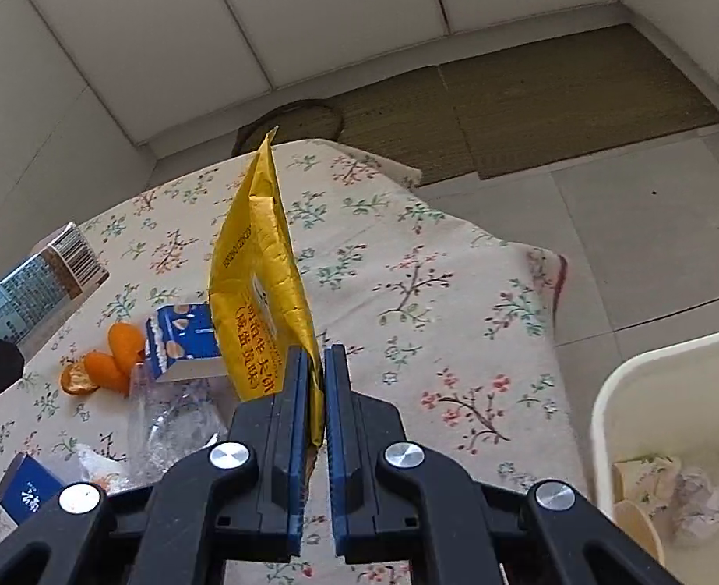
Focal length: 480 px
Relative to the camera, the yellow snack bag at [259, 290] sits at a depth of 14.9cm.
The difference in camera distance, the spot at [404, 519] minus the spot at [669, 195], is -53.2cm.
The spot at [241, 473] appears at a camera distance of 7.4cm.
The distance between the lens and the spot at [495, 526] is 7.0cm.
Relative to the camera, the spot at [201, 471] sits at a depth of 7.2cm.
